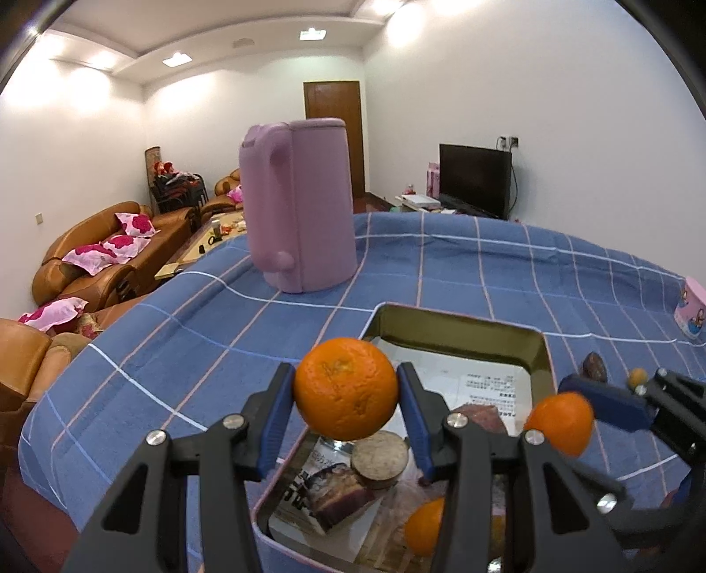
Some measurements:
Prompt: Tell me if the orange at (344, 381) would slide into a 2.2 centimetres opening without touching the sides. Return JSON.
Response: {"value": false}

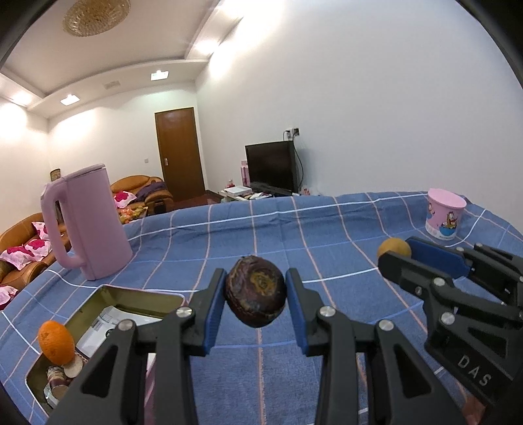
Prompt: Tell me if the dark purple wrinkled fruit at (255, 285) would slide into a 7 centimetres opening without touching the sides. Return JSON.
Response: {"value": true}

